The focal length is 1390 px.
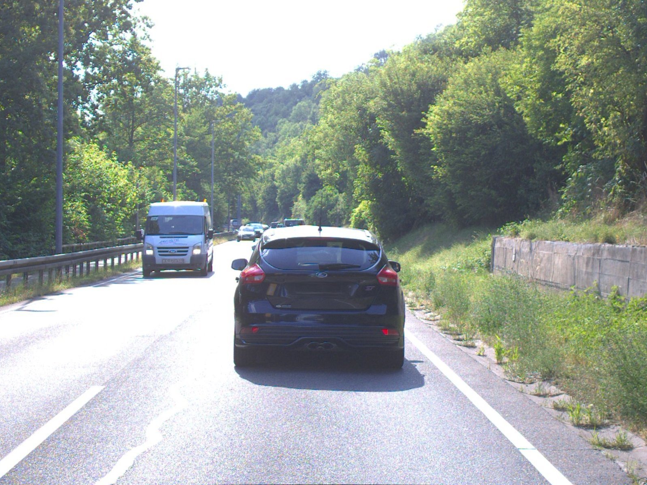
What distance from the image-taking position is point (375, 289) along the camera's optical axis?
13.7 meters

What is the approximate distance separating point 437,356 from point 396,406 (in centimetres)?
446

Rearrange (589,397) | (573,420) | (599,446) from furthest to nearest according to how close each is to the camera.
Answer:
(589,397)
(573,420)
(599,446)

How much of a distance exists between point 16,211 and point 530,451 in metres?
36.3

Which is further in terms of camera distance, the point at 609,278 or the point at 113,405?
the point at 609,278

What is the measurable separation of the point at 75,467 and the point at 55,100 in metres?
35.2

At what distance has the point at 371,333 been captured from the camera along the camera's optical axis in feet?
44.4

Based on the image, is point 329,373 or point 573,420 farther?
point 329,373

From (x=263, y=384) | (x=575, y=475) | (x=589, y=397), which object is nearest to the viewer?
(x=575, y=475)

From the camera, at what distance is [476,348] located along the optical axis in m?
17.1

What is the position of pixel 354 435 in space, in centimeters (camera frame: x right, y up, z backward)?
(22, -136, -985)

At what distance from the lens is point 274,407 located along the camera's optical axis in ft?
36.9

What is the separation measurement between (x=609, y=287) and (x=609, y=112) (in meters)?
8.70

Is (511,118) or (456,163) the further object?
(456,163)

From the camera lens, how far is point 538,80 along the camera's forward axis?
37.2 meters

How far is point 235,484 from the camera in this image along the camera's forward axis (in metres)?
7.96

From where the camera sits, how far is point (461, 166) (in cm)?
4666

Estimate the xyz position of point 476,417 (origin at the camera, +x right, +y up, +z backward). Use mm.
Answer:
(1192, -1357, -10828)

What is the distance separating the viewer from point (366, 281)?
13.7 m

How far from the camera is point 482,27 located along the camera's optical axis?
179 feet

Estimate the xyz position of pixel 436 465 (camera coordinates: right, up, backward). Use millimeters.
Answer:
(717, -1404, -8782)

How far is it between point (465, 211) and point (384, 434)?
136ft

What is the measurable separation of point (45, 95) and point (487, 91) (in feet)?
44.8
